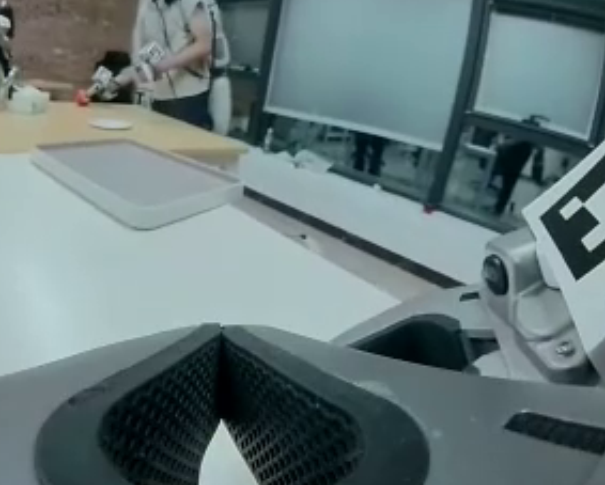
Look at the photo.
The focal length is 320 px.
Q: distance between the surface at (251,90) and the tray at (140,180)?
278 cm
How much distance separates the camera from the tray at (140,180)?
52 cm
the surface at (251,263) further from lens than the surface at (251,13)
No
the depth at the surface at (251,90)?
292 cm
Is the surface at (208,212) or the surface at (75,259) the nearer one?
The surface at (75,259)
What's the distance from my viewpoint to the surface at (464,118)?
202 cm
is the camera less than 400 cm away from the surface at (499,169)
Yes
